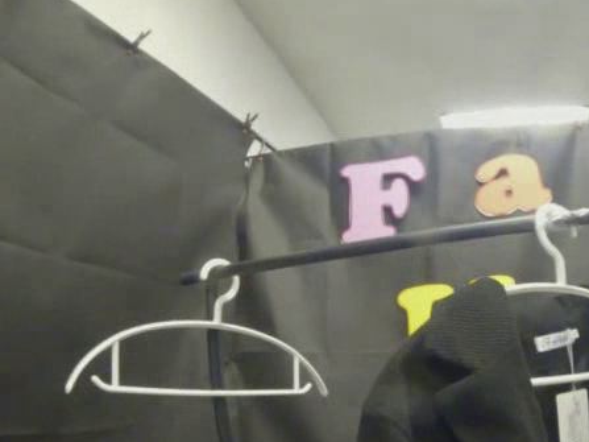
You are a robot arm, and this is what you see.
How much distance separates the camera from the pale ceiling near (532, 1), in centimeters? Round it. 196 centimeters
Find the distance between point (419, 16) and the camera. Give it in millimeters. 2382 millimeters
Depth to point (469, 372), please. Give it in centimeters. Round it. 26 centimeters
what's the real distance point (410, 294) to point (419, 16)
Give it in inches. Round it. 86 inches
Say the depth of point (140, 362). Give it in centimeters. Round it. 100 centimeters
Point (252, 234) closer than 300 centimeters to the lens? yes
